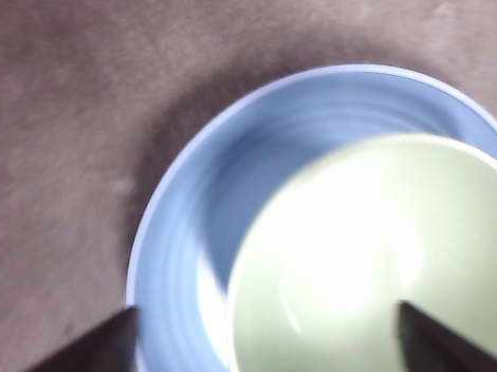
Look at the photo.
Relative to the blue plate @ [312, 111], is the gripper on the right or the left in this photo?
left

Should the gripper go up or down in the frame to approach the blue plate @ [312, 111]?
up

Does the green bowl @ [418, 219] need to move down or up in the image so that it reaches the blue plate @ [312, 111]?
up

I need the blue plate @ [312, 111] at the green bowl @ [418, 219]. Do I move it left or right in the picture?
right

